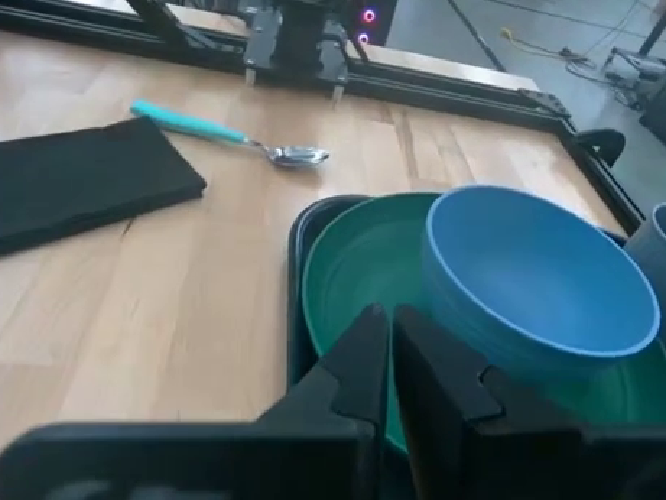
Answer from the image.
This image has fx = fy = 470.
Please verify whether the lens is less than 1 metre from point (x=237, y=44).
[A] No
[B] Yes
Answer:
[B]
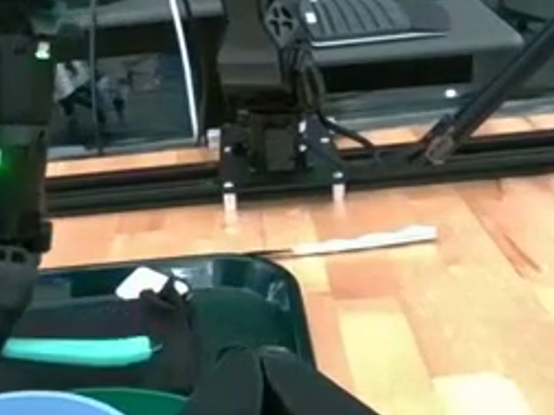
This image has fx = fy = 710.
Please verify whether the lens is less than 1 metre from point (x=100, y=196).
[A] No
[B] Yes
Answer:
[B]
